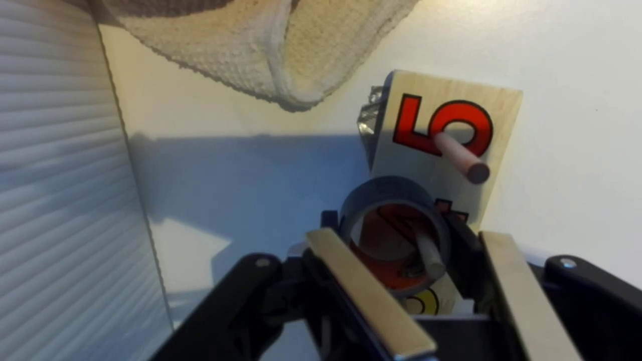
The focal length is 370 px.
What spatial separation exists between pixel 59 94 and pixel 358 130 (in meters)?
0.125

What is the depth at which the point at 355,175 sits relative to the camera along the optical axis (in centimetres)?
18.3

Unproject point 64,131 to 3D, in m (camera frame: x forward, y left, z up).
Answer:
(0.147, 0.103, 0.020)

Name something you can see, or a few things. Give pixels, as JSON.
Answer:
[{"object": "reddish band", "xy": [396, 282]}]

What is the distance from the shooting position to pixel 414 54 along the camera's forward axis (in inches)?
6.41

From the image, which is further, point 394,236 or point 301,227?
point 301,227

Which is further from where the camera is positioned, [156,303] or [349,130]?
[156,303]

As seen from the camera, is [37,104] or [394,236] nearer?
[37,104]

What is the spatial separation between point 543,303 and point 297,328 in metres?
0.153

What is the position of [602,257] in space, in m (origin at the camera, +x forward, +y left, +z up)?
(0.179, -0.136, -0.037)

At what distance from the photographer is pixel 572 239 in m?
0.178

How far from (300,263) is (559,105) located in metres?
0.133

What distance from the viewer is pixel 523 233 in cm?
18.1

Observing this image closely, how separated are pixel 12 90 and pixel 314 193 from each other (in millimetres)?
125

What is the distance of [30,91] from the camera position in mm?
132

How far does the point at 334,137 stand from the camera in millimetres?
178

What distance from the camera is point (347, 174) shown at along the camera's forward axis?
0.602 ft

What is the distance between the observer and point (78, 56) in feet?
0.520
